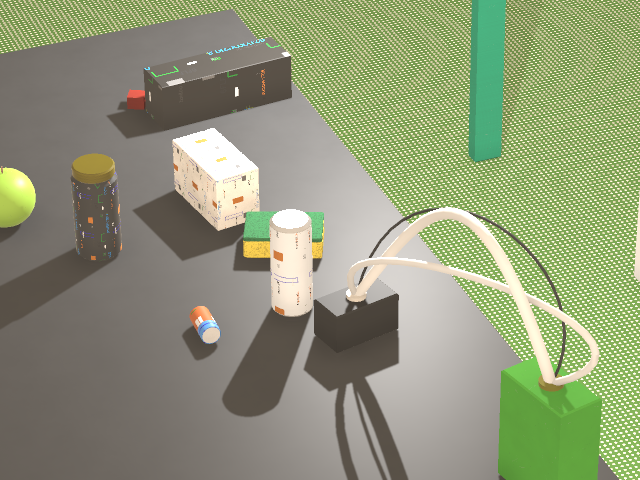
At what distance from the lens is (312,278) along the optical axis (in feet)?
10.12

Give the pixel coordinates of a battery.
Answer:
[205,325]

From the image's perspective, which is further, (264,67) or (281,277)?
(264,67)

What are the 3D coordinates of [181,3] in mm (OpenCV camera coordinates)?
(-332, -568, 5814)

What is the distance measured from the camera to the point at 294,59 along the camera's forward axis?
219.18 inches

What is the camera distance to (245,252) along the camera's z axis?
3.21 meters

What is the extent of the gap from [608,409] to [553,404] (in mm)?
1765

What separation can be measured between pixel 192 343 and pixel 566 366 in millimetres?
1614

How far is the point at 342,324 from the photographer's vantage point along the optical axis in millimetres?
3003

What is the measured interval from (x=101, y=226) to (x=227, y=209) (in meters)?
0.18

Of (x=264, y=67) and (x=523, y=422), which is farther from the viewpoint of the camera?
(x=264, y=67)

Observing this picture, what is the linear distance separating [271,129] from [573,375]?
0.95 meters

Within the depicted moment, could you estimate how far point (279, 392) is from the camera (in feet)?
9.70

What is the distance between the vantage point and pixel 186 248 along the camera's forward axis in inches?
127.27

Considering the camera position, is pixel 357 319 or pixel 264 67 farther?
pixel 264 67

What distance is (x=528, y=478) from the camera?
9.050 feet

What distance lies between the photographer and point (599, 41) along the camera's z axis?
5.62 m

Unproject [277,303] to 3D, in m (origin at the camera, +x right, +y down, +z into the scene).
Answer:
(-0.054, 0.081, 3.085)
